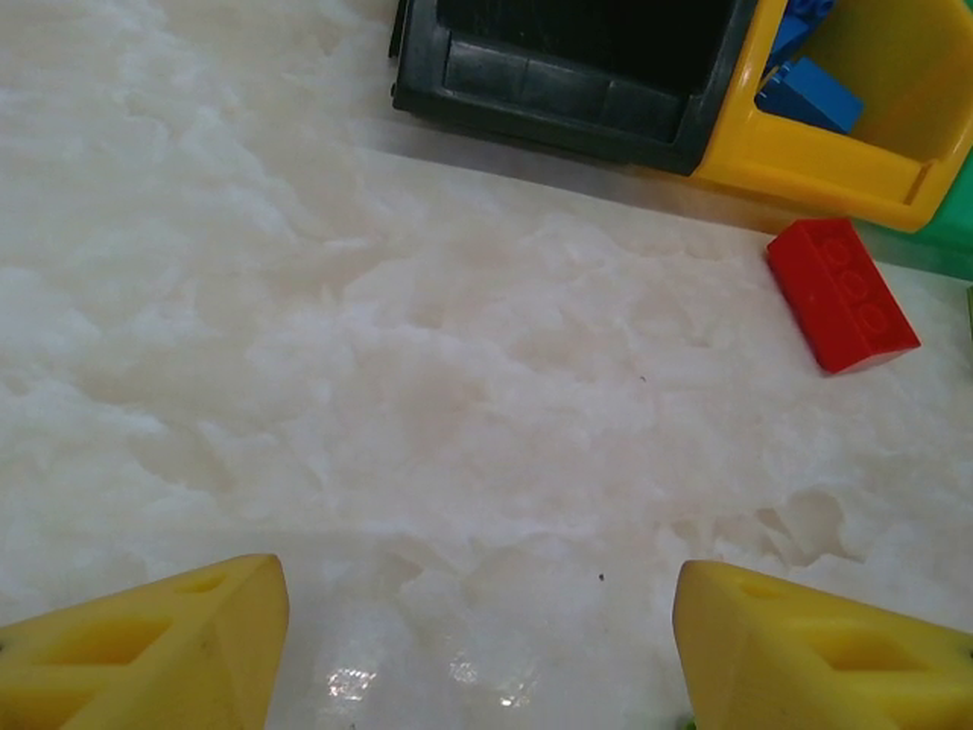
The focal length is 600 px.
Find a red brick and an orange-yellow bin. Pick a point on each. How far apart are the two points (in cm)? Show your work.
Red brick: at (841, 294), depth ≈ 23.9 cm
Orange-yellow bin: at (867, 152), depth ≈ 25.1 cm
Offset in the image plane ≈ 6.4 cm
Depth offset = 25.1 - 23.9 = 1.2 cm
Distance = sqrt(offset in the image plane^2 + depth offset^2) = sqrt(6.4^2 + 1.2^2) = 6.5 cm
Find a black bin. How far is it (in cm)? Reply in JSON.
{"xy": [586, 76], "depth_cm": 21.4}
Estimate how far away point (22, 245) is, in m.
0.171
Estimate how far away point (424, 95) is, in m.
0.203
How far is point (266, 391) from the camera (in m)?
0.175
